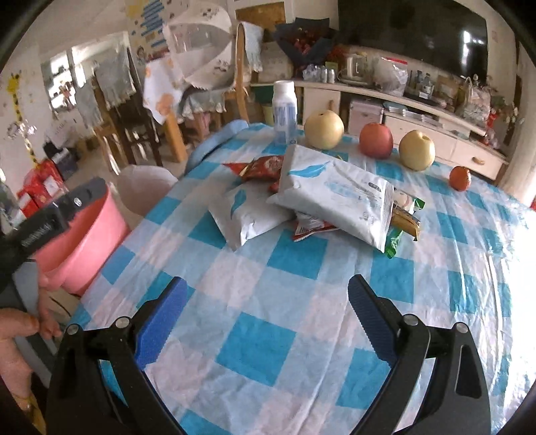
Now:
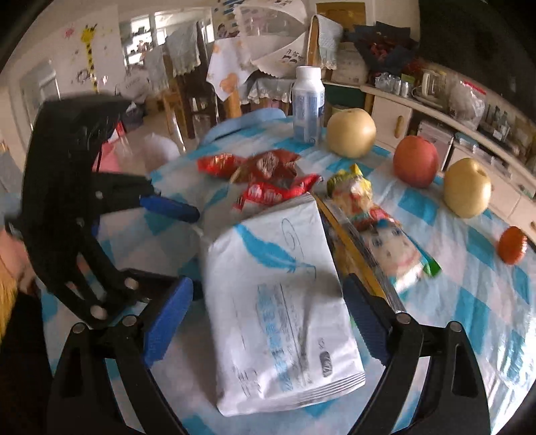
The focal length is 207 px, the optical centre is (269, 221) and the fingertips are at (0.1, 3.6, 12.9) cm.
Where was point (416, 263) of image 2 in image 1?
[411, 202]
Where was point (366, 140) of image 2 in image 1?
[339, 134]
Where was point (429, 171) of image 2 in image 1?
[388, 146]
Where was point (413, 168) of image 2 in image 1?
[377, 146]
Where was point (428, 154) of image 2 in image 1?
[386, 134]
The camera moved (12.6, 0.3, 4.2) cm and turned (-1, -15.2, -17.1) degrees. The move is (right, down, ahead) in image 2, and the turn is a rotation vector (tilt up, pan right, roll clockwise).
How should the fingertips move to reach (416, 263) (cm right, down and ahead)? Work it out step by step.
Match in image 1: (411, 202)
Lens distortion: too large to triangulate
Depth ≈ 12.7 cm
Right of the camera ≈ 11.3 cm
Down from the camera ≈ 3.2 cm
Offset = (right, down, depth) - fingertips = (11.3, 3.2, 12.7) - (0.1, 3.6, 12.9) = (11.2, -0.4, -0.2) cm
Would closing now pinch that exact spot? no
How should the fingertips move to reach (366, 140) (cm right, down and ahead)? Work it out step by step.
Match in image 1: (339, 134)
Lens distortion: large, but it has little effect on this depth
Without the rotation = (339, 134) rotated by (1, 15.2, 17.1) degrees = (437, 153)
Disparity in x = 437 - 366 = 71 px
Pixels from centre = 437 - 269 = 168 px
Depth = (focal length * move right - pixels from centre * move ahead) / disparity = (207 * 12.6 - 168 * 4.2) / 71 = (2608.2 - 705.6) / 71 = 1902.6 / 71 = 26.8 cm
Right of the camera ≈ 14.6 cm
Down from the camera ≈ -12.1 cm
Offset = (right, down, depth) - fingertips = (14.6, -12.1, 26.8) - (0.1, 3.6, 12.9) = (14.5, -15.7, 13.9) cm
Would closing now pinch that exact spot? no
